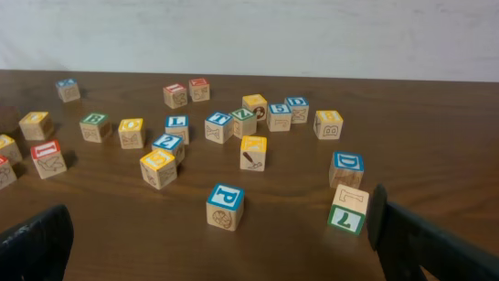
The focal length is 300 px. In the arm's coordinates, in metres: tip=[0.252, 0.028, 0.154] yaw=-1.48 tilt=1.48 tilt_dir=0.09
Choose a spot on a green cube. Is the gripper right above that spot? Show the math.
Green cube: pixel (347, 211)
Spot straight below the gripper: below the image
Offset right in the image ≈ 0.116 m
Offset up in the image ≈ 0.135 m
Image right, in the arm's axes = (cos(yaw), sin(yaw)) = (cos(-1.48), sin(-1.48)) = (0.091, -0.996)
Image up, in the arm's axes = (-sin(yaw), cos(yaw)) = (0.996, 0.091)
Move = offset right · image right + offset up · image up = 0.116 · (0.091, -0.996) + 0.135 · (0.996, 0.091) = (0.145, -0.103) m
New position = tip + move = (0.252, 0.028) + (0.145, -0.103) = (0.397, -0.075) m
Length of the move = √(0.145² + (-0.103)²) = 0.178 m
Lined up (within 0.02 m)? 0.178 ≥ 0.02, so no
